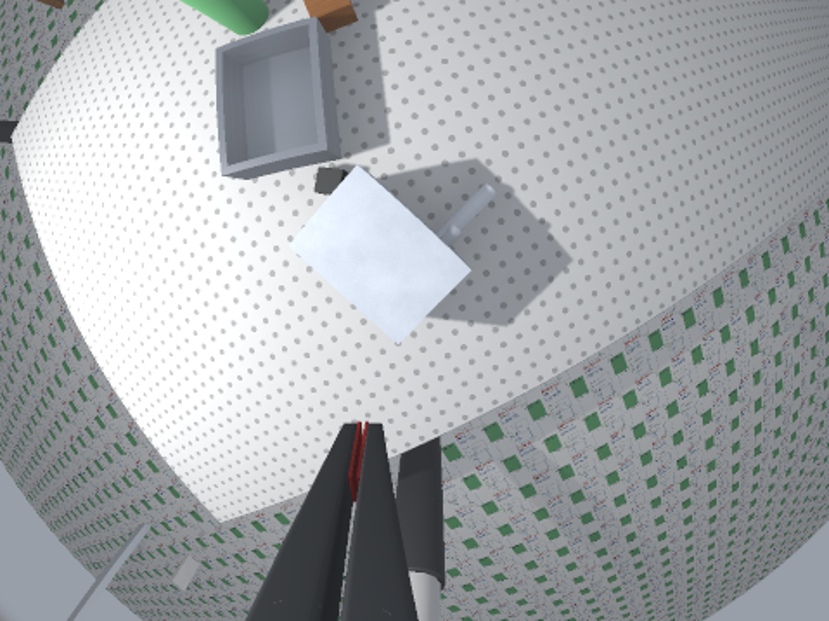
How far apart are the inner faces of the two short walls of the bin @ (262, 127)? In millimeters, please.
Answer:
117mm
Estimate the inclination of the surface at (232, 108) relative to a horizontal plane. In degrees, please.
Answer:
90°
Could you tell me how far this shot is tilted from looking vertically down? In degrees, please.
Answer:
14°
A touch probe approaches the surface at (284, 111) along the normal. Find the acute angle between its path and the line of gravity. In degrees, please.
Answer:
0°
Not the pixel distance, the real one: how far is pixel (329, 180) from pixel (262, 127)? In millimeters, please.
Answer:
98mm
